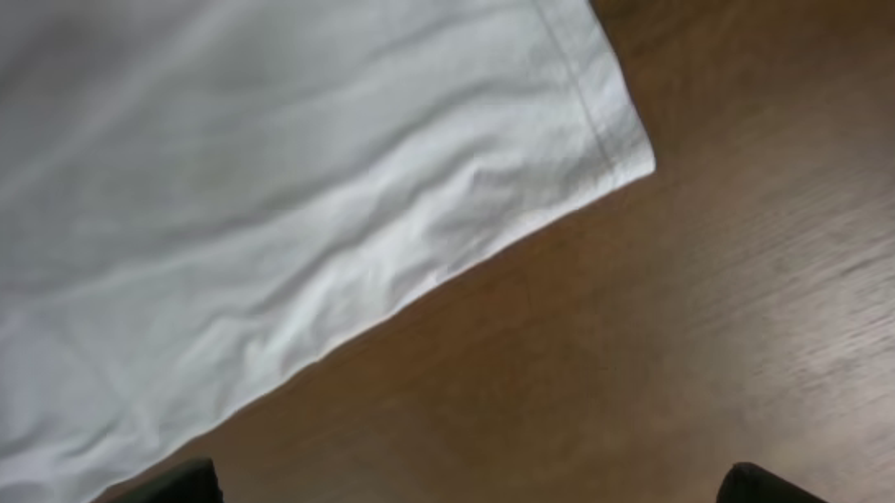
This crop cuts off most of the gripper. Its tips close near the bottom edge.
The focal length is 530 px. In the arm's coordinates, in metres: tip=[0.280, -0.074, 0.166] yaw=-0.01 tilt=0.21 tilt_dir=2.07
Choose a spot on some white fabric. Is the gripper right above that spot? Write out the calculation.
White fabric: pixel (241, 164)
Where the gripper would land: (507, 276)
Gap right in the picture: about -0.136 m
Gap up in the picture: about 0.054 m
Picture right, in the arm's axes = (cos(yaw), sin(yaw)) = (cos(-0.01), sin(-0.01)) = (1.000, -0.010)
Picture up, in the arm's axes = (-sin(yaw), cos(yaw)) = (0.010, 1.000)
Move = gap right * picture right + gap up * picture up = -0.136 * (1.000, -0.010) + 0.054 * (0.010, 1.000) = (-0.135, 0.055) m
New position = tip + move = (0.280, -0.074) + (-0.135, 0.055) = (0.145, -0.019) m
Length of the move = sqrt((-0.135)^2 + 0.055^2) = 0.146 m
Lined up (within 0.02 m)? 0.146 >= 0.02, so no
